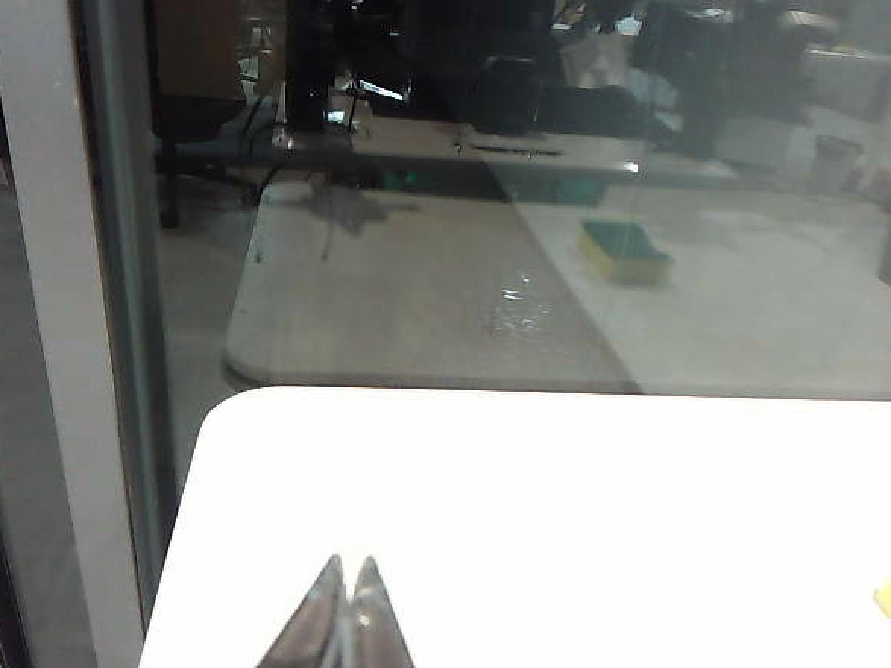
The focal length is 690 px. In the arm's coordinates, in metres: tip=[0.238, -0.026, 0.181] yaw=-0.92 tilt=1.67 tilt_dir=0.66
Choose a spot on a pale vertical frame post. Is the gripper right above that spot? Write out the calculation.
Pale vertical frame post: pixel (64, 289)
Spot straight below the gripper: below the image
Gap right in the image ≈ -0.178 m
Gap up in the image ≈ 0.269 m
Image right, in the arm's axes = (cos(yaw), sin(yaw)) = (cos(-0.92), sin(-0.92)) = (0.606, -0.796)
Image up, in the arm's axes = (-sin(yaw), cos(yaw)) = (0.796, 0.606)
Move = gap right × image right + gap up × image up = -0.178 × (0.606, -0.796) + 0.269 × (0.796, 0.606) = (0.106, 0.305) m
Target = tip + move = (0.238, -0.026) + (0.106, 0.305) = (0.344, 0.279) m
Length of the move = √(0.106² + 0.305²) = 0.323 m
Lined up (within 0.02 m)? 0.323 ≥ 0.02, so no
